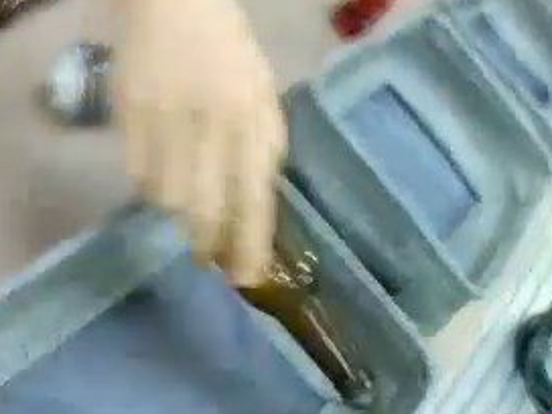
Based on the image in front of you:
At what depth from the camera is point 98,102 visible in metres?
0.557

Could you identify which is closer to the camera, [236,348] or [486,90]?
[236,348]

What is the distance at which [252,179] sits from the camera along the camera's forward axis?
1.264 ft

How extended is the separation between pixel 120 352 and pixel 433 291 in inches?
9.51

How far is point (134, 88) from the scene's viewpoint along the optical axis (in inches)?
14.73

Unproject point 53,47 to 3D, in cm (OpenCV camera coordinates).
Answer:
(-17.9, -13.2, 57.4)

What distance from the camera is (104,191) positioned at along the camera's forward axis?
0.529 m

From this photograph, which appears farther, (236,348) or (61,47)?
(61,47)

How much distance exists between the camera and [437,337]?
2.091 ft

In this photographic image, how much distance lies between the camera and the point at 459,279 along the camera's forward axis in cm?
53.6

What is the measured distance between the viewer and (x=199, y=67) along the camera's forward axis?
37.4cm

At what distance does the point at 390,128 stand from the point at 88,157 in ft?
1.091

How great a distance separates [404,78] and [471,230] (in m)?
0.178

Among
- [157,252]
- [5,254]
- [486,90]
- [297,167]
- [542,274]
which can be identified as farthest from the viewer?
[542,274]

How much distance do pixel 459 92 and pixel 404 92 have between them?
60mm

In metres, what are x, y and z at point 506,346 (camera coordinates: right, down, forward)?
(0.296, 0.174, 0.900)

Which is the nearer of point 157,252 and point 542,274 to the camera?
point 157,252

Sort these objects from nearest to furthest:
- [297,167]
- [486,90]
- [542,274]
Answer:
[297,167]
[486,90]
[542,274]

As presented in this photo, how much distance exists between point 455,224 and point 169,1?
439mm

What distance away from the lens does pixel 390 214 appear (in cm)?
54.4

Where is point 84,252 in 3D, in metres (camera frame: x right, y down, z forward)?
(-0.112, 0.026, 0.420)

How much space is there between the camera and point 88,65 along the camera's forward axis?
544mm

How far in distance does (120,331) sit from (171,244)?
0.264ft
